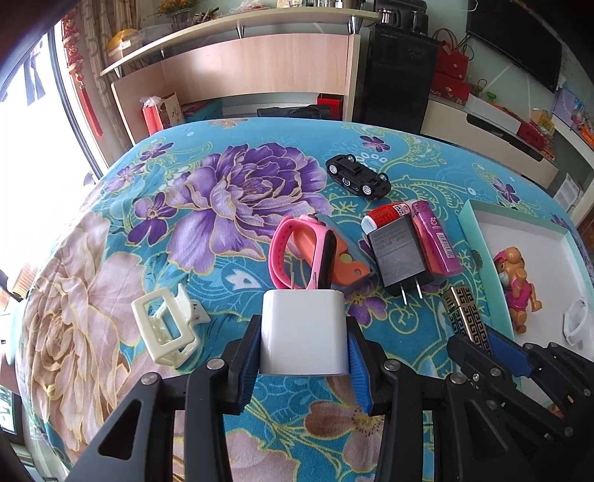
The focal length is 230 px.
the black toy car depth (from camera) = 8.6 in.
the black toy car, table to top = 1.0 in.
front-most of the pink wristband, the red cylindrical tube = The pink wristband.
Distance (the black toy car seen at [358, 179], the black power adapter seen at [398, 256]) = 4.0 in.
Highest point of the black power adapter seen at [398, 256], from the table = 1.5 in.
